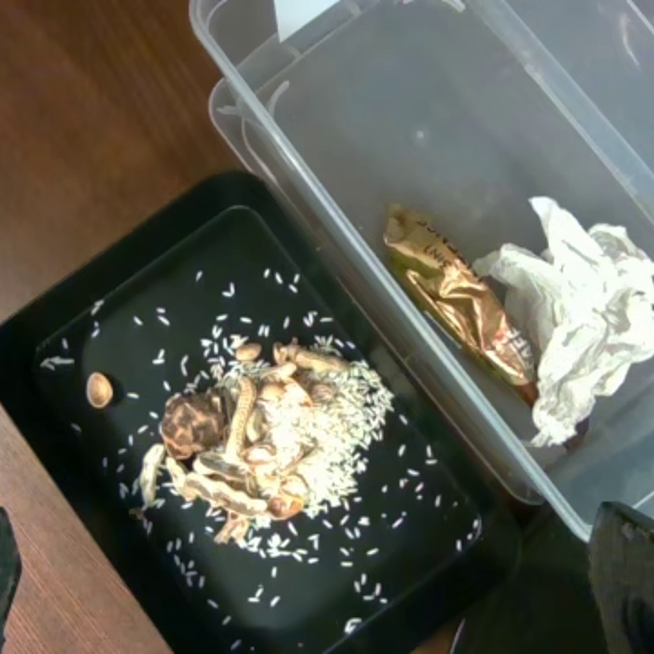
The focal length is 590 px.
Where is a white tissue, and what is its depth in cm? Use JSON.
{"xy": [584, 298], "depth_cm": 31.3}
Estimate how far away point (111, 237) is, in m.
0.364
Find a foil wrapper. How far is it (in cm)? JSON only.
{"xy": [435, 273], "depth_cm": 33.3}
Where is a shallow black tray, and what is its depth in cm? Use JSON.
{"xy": [220, 238], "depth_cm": 36.2}
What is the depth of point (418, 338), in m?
0.266
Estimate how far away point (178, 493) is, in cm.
35.0
